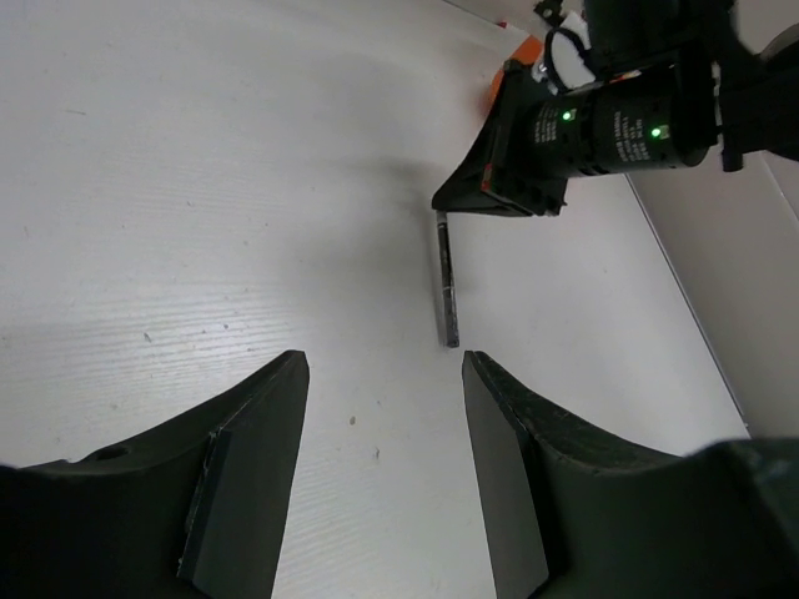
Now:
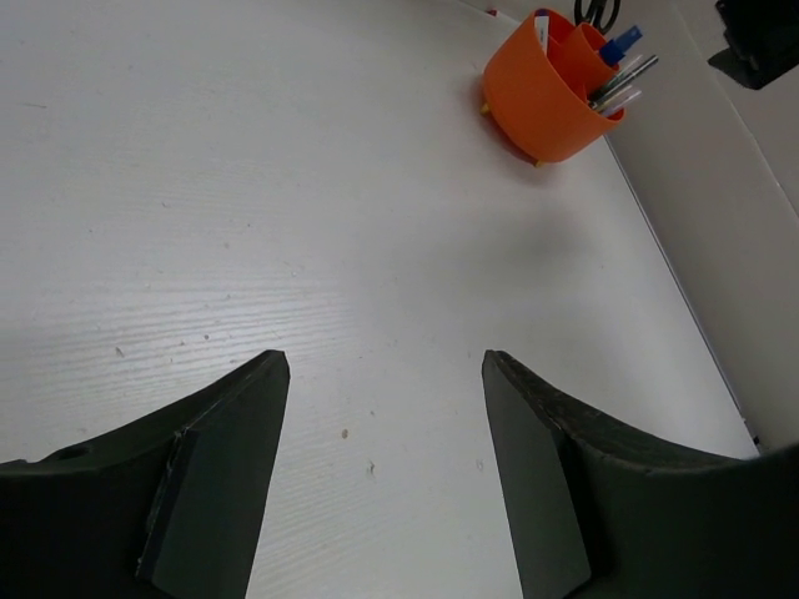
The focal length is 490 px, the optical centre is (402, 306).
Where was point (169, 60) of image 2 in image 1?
[194, 70]
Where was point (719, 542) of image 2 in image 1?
on the gripper
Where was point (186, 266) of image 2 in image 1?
[208, 261]
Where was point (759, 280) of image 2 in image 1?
[762, 287]
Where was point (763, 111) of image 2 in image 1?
hidden
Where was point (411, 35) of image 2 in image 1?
[422, 47]
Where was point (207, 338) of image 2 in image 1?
[227, 328]
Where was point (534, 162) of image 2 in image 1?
hidden
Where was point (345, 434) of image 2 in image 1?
[352, 421]
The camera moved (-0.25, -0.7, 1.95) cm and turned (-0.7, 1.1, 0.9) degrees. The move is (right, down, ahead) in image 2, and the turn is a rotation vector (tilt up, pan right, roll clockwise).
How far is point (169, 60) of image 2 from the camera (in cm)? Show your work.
Same point in image 1: (194, 70)
Lens distortion: small
Without the rotation = (194, 70) rotated by (0.7, -1.1, -0.9) degrees = (178, 64)
Shift in x = 178 − 169 = 9 px, too small to triangulate
Estimated depth ≈ 32.7 cm
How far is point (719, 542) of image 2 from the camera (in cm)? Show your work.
Same point in image 1: it moves with the camera, so can't triangulate
Estimated depth ≈ 4.5 cm
